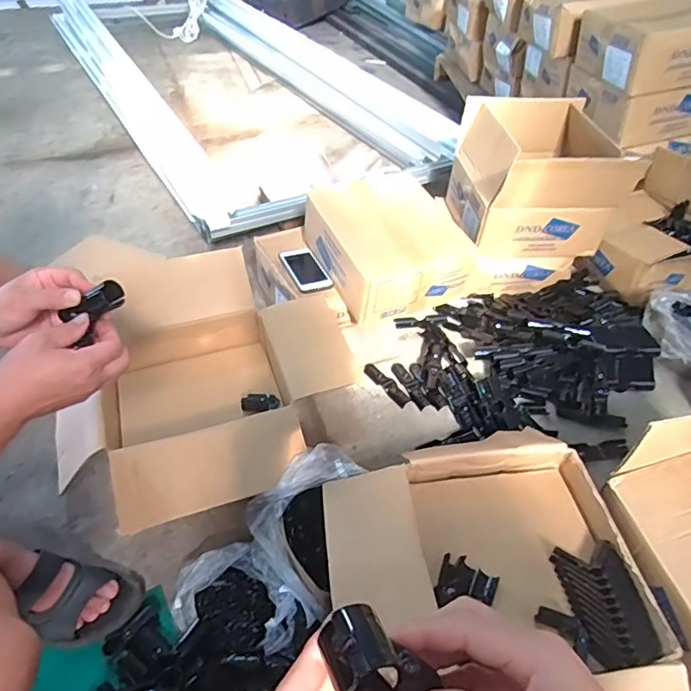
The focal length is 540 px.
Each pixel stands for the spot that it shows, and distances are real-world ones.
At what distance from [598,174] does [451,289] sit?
37.8 centimetres

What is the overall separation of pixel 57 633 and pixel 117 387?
0.439 metres

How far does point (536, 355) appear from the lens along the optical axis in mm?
1123

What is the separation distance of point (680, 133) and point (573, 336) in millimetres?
690

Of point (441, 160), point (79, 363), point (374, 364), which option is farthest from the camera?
point (441, 160)

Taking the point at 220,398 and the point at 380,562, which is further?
the point at 220,398

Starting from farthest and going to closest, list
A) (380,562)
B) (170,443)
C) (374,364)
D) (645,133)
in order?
(645,133), (374,364), (170,443), (380,562)

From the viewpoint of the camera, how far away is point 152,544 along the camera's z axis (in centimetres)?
89.6

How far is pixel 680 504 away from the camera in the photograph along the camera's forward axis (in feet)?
2.545

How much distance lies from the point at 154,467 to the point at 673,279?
1.218m

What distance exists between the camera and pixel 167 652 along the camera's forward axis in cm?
74.6

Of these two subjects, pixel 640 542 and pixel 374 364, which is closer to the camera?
pixel 640 542

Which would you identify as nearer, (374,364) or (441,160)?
(374,364)

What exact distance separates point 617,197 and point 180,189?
1191mm

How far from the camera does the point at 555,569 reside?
0.786 m

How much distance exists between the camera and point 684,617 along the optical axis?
699mm

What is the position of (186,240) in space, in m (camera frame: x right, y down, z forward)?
(-0.452, -0.299, 1.537)

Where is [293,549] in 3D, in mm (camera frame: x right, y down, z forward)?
(-78, 306, 808)

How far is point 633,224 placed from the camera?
1342 millimetres

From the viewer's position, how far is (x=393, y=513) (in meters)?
0.778

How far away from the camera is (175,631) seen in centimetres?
79.4

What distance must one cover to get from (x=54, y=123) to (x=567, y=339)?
2006 mm

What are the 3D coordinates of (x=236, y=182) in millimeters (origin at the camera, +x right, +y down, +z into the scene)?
(-319, -473, 1572)
